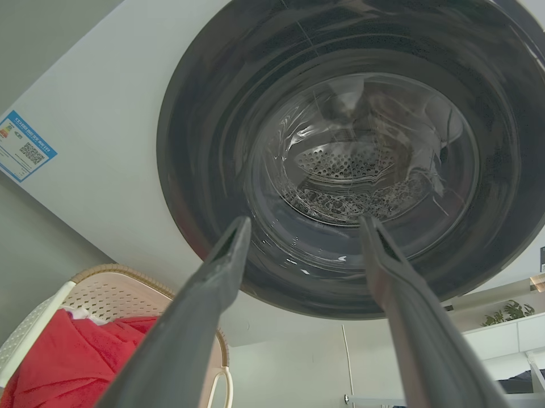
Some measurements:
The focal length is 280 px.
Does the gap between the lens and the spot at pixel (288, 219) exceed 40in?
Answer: no
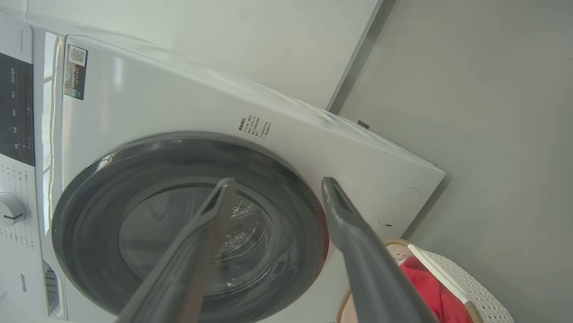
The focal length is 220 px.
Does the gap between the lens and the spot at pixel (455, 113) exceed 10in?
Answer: yes
